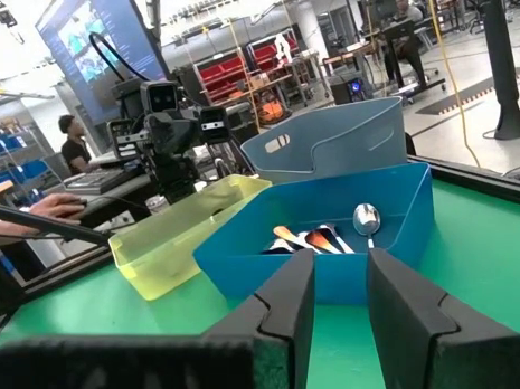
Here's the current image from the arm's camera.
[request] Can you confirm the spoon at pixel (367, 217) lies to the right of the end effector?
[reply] Yes
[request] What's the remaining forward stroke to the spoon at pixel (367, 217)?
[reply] 34.0 centimeters
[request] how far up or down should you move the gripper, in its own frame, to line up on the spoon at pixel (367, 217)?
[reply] Down 12.9 centimeters
